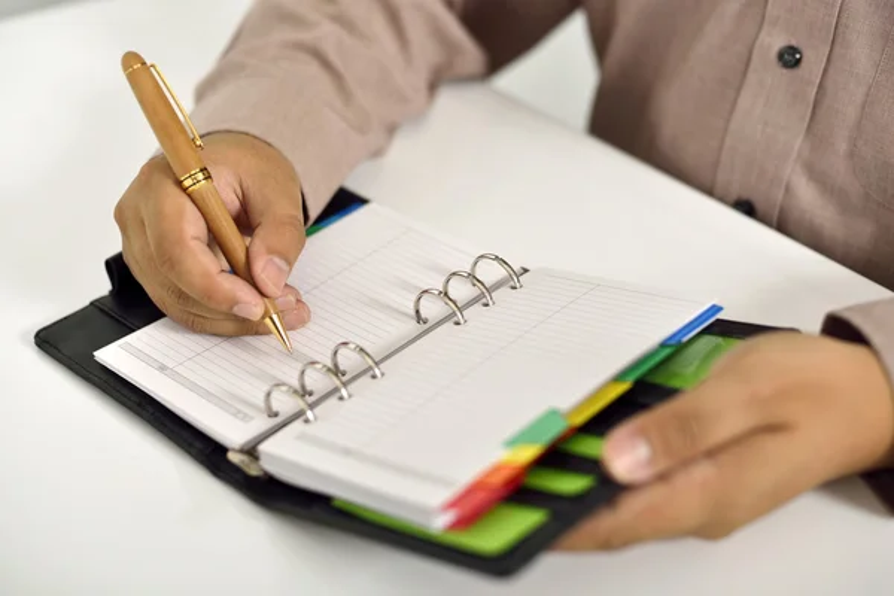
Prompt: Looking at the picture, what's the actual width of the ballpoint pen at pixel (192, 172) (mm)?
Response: 12 mm

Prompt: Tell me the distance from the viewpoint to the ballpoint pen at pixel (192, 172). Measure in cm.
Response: 60.6 cm

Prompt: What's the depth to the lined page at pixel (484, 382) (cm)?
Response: 54.4 cm

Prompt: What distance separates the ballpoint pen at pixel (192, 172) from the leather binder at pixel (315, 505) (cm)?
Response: 15.5 cm

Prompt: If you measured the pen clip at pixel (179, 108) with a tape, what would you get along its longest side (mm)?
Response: 41 mm

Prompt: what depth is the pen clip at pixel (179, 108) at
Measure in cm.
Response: 61.3 cm

